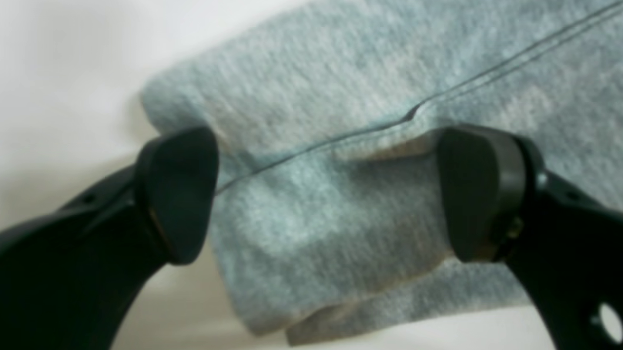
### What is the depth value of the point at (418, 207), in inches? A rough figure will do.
around 5 in

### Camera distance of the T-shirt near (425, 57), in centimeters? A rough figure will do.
around 11 cm

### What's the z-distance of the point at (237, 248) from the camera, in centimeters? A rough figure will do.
around 14 cm

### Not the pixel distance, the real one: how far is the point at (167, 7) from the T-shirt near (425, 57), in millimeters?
around 106 mm

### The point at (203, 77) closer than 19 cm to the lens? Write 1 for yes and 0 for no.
1

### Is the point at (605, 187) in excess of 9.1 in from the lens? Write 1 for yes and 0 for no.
0

